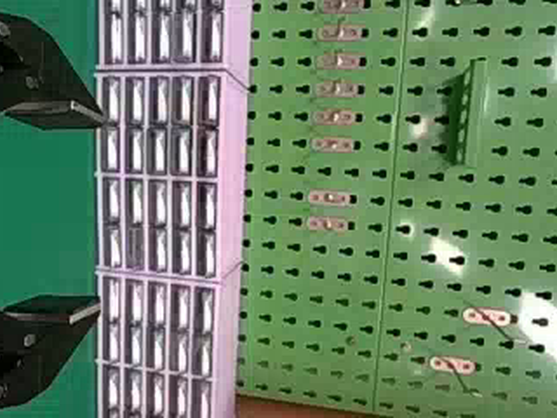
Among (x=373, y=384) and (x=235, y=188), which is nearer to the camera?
(x=235, y=188)

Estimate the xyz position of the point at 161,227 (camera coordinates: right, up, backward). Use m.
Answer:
(-0.194, -0.030, -0.611)

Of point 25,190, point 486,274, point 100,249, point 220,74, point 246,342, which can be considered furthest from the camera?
point 246,342

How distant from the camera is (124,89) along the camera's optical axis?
1.935 ft

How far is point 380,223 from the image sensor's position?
706mm

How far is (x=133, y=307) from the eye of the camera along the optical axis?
631 millimetres

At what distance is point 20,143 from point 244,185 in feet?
1.248

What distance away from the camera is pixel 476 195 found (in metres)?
0.677

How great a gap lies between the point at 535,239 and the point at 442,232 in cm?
15.3

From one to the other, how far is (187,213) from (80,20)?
1.104 feet

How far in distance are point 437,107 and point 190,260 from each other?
50.3 centimetres

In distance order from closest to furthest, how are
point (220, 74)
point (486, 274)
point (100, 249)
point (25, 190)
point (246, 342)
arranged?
point (25, 190)
point (220, 74)
point (100, 249)
point (486, 274)
point (246, 342)

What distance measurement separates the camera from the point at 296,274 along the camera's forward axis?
2.513 feet

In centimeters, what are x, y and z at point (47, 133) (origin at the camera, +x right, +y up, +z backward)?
(-32.1, 10.5, -50.7)

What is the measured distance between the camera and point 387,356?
737 mm

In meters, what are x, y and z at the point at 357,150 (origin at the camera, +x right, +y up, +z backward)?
(0.150, 0.111, -0.723)

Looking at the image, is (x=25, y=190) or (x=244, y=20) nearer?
(x=25, y=190)

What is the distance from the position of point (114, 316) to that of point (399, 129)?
1.973ft

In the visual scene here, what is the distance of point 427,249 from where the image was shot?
2.288 ft

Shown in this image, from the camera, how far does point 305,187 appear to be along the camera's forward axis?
720mm

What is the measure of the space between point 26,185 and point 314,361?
23.28 inches

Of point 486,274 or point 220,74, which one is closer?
point 220,74

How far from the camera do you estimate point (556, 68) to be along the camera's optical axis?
25.19 inches
